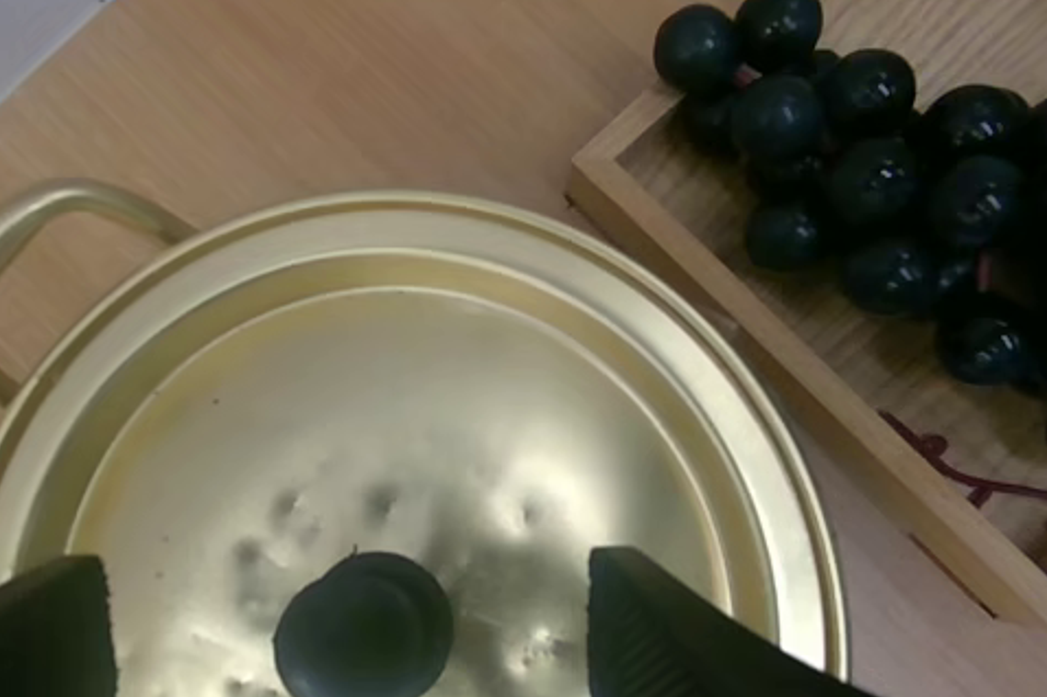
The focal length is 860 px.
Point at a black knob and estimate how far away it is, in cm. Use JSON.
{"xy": [364, 634], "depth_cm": 13.5}
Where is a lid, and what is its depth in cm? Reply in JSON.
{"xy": [456, 432], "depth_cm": 16.7}
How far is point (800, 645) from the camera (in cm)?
15.5
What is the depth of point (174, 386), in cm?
17.7
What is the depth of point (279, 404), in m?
0.173
